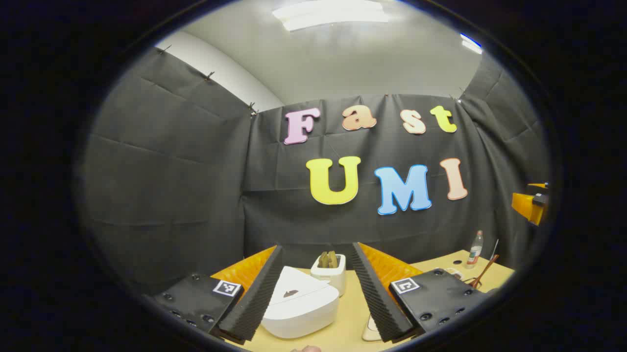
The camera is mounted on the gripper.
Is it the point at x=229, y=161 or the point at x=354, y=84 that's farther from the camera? The point at x=354, y=84
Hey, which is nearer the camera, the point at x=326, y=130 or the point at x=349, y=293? The point at x=349, y=293
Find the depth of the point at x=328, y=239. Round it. 0.89 m
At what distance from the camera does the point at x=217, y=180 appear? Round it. 0.92 m
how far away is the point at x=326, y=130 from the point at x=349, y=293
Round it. 1.14 m
